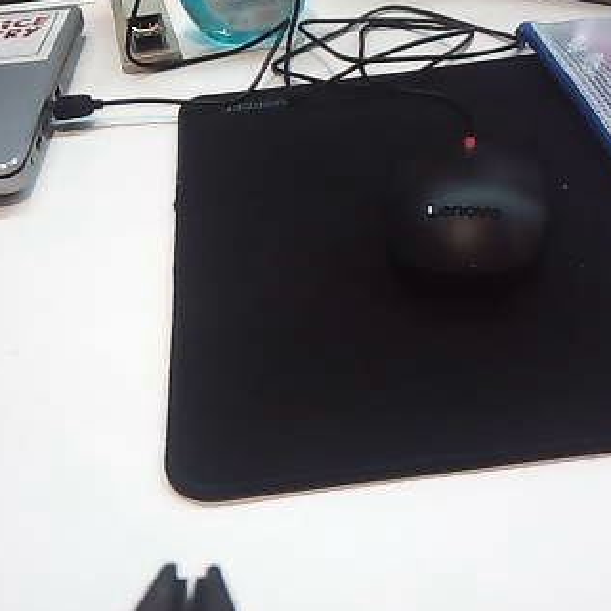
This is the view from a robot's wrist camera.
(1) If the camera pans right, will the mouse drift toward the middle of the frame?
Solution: yes
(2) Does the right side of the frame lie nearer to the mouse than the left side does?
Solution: yes
